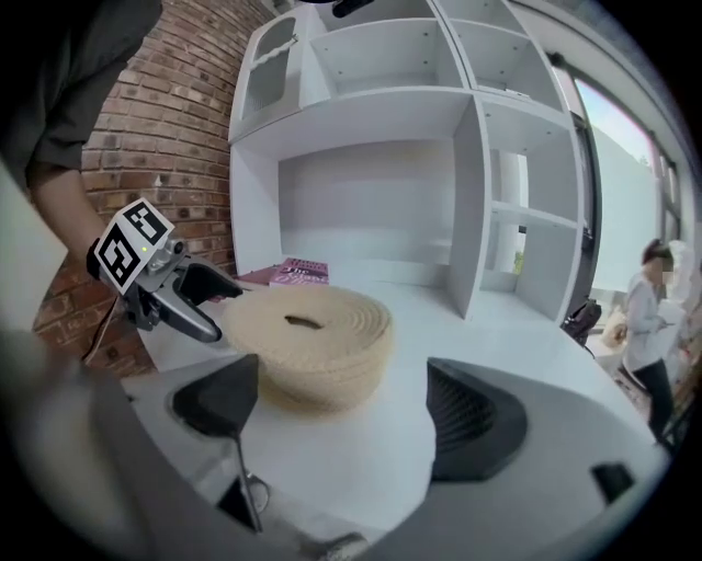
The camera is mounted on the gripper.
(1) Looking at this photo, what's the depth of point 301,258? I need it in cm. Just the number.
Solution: 75
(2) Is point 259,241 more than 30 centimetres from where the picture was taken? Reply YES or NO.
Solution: YES.
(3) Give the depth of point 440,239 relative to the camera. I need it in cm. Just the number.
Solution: 58
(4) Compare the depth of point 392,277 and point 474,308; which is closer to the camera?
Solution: point 474,308
